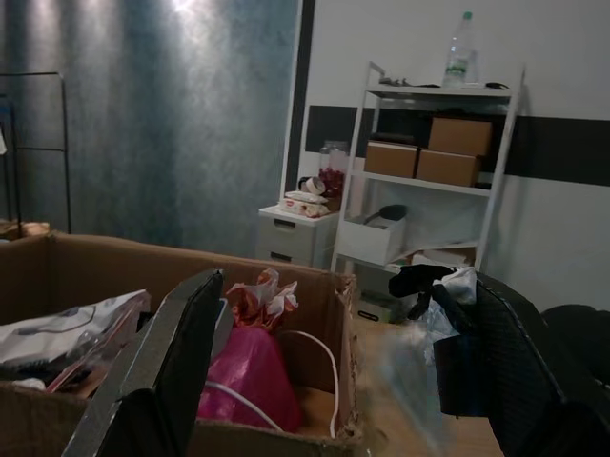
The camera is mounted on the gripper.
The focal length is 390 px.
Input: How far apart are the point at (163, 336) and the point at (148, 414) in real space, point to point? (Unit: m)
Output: My estimate is 0.014 meters.
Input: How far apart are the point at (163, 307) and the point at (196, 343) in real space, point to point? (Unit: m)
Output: My estimate is 0.010 meters.
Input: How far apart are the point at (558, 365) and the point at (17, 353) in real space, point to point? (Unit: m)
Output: My estimate is 0.490 meters.
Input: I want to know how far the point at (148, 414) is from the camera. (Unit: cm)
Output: The point at (148, 414) sits about 6.5 centimeters away.
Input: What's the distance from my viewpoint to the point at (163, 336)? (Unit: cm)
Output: The camera is 7.3 centimeters from the point at (163, 336).
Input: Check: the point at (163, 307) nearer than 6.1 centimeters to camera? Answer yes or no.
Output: No
